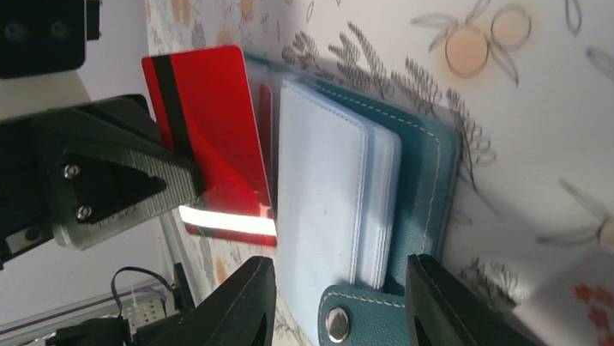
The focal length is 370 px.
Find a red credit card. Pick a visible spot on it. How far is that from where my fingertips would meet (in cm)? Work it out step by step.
Where the fingertips would meet: at (345, 275), depth ≈ 9.5 cm
Red credit card: at (198, 87), depth ≈ 15.0 cm
Forward = object depth - fingertip depth = 15.0 - 9.5 = 5.5 cm
Right of the fingertips ≈ -5.9 cm
Down from the fingertips ≈ -5.7 cm
Total distance = √(forward² + right² + down²) = √(5.5² + (-5.9)² + (-5.7)²) = 9.9 cm
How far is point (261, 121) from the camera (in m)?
0.163
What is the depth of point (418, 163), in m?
0.091
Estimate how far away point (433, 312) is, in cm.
7.2
